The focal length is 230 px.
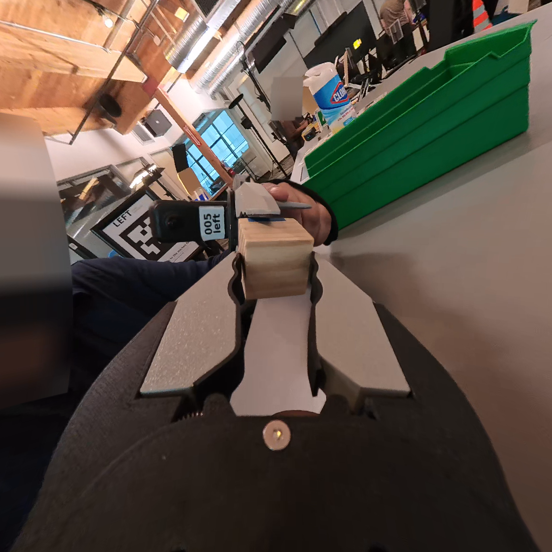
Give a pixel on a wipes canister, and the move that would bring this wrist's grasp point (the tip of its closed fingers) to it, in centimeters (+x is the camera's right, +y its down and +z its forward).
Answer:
(331, 95), offset (15.9, -50.0, 50.7)

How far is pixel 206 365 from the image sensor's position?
6.8 centimetres

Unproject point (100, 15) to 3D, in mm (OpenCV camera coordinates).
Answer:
(-2352, -3480, 3099)

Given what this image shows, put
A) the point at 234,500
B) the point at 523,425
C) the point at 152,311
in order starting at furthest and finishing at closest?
1. the point at 152,311
2. the point at 523,425
3. the point at 234,500

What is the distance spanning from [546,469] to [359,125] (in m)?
0.520

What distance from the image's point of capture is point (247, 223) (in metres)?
0.143

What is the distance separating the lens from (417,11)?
3028mm

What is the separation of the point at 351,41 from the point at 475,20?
3630 millimetres

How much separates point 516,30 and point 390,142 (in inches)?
5.61

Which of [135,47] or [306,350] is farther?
[135,47]

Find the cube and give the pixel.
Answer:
(276,268)

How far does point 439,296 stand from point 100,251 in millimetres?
2950

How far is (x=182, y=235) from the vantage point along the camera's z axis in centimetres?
25.7

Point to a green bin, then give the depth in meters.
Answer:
[433,143], 0.291 meters

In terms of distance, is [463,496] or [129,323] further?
[129,323]

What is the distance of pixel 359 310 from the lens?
89 millimetres

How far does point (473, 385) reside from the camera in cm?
14.1

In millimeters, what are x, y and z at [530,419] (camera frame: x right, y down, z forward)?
(129, 73, 118)

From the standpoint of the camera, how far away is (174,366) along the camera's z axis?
0.068m

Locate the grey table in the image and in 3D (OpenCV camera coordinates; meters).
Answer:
(448,298), at (0.141, 0.019, 0.189)

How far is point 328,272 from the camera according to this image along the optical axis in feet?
0.368
